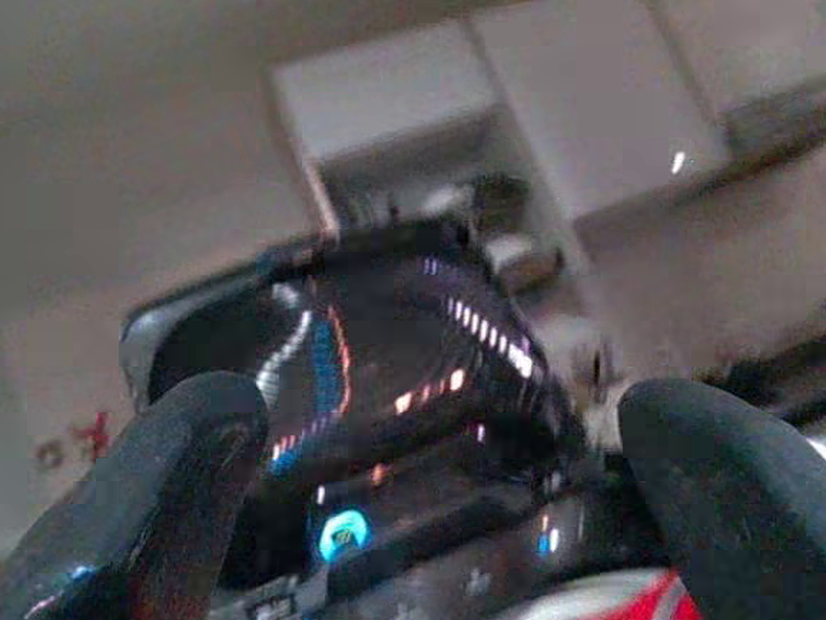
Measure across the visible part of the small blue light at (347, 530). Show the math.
True span: about 5.7 cm
Edges: (318, 544), (366, 522)
Span in pixels = sqrt((366 - 318)^2 + (544 - 522)^2) = 53 px
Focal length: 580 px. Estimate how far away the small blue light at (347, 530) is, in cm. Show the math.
Depth = focal length * true span / span in pixels = 580 * 5.7 / 53 = 62.4 cm
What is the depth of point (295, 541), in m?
0.627
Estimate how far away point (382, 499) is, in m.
0.652
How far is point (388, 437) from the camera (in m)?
0.657
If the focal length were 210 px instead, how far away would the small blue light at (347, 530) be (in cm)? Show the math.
Depth = focal length * true span / span in pixels = 210 * 5.7 / 53 = 22.6 cm
